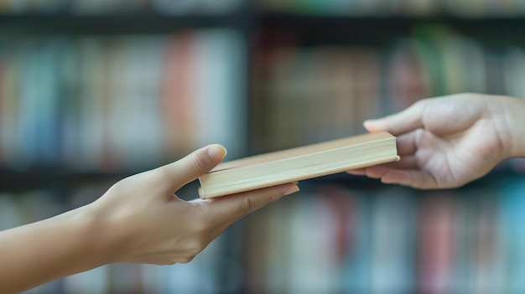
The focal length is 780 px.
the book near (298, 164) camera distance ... 68.4 centimeters
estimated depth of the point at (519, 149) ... 84.7 centimeters
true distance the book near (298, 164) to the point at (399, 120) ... 21.4 centimeters
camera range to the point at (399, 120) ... 85.6 centimeters
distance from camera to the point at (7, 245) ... 64.7 centimeters
